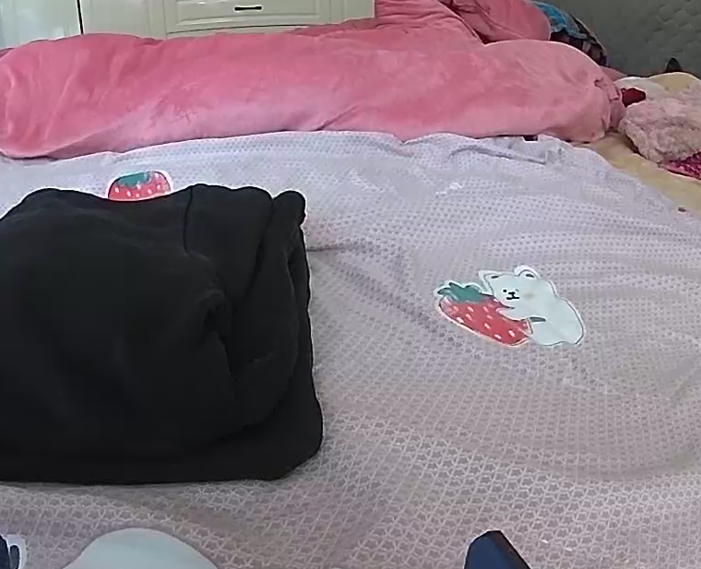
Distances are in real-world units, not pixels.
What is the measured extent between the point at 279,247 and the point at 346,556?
17.7cm

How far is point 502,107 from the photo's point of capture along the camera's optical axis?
0.672 meters

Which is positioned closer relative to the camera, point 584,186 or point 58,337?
point 58,337

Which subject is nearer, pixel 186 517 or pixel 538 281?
pixel 186 517

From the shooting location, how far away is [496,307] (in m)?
0.343

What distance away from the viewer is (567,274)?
38.5 centimetres

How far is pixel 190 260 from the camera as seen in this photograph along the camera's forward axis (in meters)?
0.263

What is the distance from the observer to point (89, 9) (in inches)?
90.37

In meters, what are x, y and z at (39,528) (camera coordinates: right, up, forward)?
(-0.112, -0.087, 0.169)

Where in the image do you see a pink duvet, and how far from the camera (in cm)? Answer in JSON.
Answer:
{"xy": [243, 88], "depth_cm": 57.0}

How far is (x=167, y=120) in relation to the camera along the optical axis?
1.855 feet

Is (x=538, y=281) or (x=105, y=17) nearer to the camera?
(x=538, y=281)

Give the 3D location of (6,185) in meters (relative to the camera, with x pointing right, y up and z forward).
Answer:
(-0.347, 0.116, 0.505)

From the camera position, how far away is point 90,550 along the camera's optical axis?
0.543ft

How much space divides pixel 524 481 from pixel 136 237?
22.9 centimetres

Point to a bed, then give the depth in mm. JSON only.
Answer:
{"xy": [658, 438], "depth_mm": 242}

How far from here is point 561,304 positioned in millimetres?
350

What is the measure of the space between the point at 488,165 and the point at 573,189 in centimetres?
9.3

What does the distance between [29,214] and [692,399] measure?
41.2 centimetres
